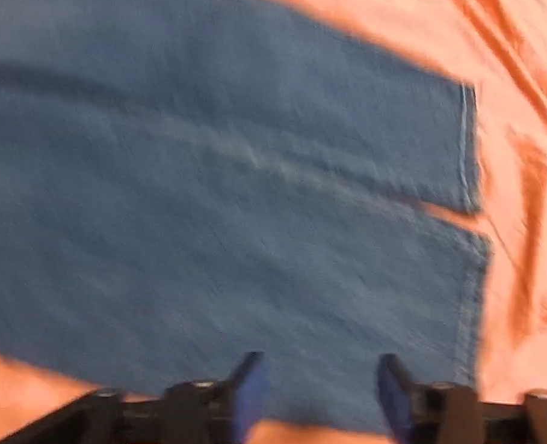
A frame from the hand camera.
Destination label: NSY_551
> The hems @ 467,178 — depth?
Approximately 13.3 inches
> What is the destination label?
NSY_551
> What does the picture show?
It shows a pair of blue denim-like trouser legs laid out on wrinkled orange fabric, with dark gripper fingers at the bottom edge.
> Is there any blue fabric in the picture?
Yes, there is blue fabric in the picture.
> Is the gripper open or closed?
It is open.
